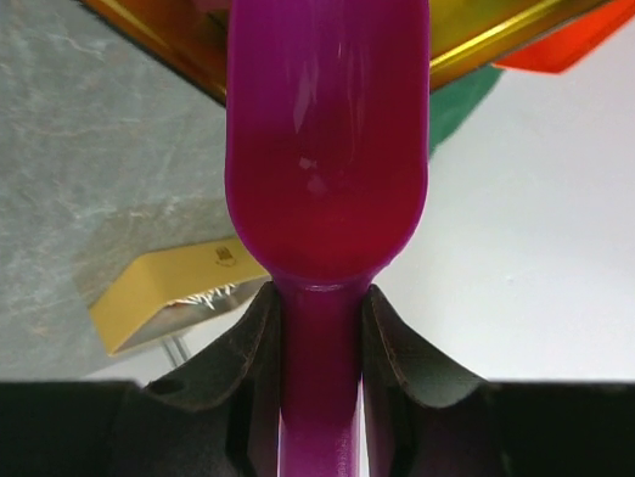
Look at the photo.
the point at (331, 292) distance to camera (centimeters): 12
camera range to the point at (24, 208) (centimeters): 27
depth of the point at (86, 302) (centimeters): 46
viewer distance to the point at (138, 136) (centimeters): 27
farthest of the point at (106, 245) and the point at (285, 475): point at (106, 245)
distance from camera to the point at (305, 441) (centimeters): 13
d(the point at (285, 475), the point at (24, 208)) (centimeters): 23
